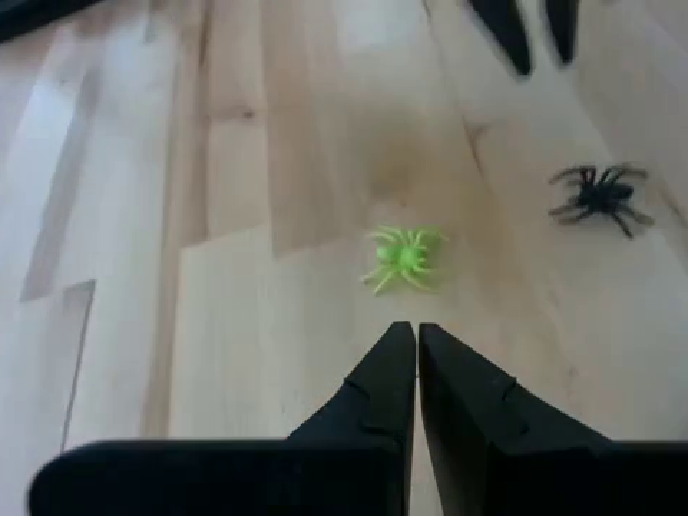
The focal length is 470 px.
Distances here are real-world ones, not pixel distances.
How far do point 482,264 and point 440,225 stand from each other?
23mm

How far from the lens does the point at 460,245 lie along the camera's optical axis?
0.162 meters

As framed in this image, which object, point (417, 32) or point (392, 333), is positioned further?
point (417, 32)

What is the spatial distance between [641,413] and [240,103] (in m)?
0.225

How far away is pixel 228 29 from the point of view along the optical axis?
0.963 feet

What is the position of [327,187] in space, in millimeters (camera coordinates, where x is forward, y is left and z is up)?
(198, 7, 30)

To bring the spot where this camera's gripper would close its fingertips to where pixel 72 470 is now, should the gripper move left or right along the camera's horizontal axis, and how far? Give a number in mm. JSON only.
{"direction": "left", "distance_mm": 38}

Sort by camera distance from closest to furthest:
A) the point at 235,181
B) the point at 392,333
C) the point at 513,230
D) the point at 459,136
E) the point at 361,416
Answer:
the point at 361,416 < the point at 392,333 < the point at 513,230 < the point at 459,136 < the point at 235,181

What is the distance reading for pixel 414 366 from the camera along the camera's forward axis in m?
0.081

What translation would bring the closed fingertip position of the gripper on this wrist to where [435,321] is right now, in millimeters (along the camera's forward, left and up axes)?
(43, -13, -1)

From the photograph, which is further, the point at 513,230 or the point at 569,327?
the point at 513,230

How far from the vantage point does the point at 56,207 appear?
10.11 inches

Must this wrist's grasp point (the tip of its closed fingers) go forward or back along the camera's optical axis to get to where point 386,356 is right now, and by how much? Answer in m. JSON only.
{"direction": "back", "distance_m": 0.024}

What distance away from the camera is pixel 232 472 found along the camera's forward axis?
0.035 meters

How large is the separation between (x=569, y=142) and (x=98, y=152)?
24.6 cm

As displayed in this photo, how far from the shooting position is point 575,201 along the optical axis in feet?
0.511

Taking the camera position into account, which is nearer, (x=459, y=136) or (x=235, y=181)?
(x=459, y=136)

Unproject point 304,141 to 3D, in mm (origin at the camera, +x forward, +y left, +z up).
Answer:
(218, 18, 54)

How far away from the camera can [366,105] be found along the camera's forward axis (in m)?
0.217

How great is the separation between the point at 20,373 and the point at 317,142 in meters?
0.161

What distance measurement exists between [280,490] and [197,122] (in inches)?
9.74

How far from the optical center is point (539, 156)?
17.0 cm

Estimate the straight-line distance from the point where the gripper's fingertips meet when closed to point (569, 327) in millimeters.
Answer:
58

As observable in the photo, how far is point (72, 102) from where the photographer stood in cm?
31.0

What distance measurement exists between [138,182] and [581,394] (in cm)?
22.2

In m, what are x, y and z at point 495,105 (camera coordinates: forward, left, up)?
(0.191, -0.063, 0.064)

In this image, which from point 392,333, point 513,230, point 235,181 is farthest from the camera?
point 235,181
